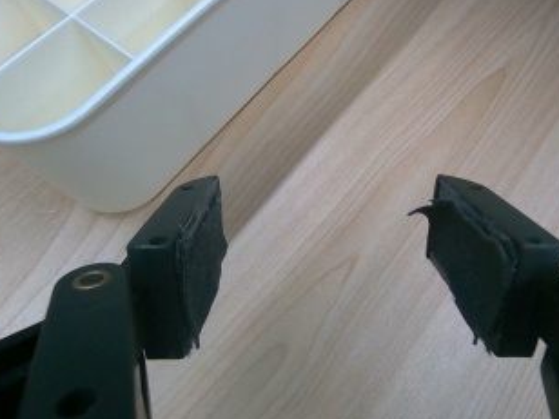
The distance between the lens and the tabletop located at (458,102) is 20.8cm.
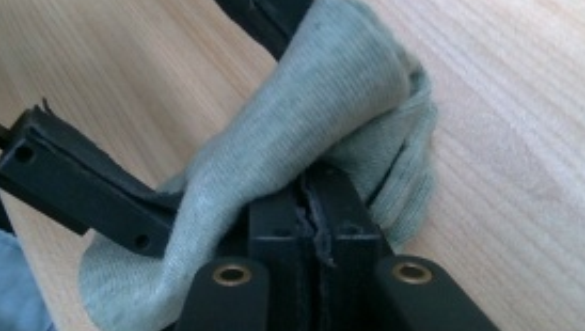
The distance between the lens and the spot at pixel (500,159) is 11.8cm.
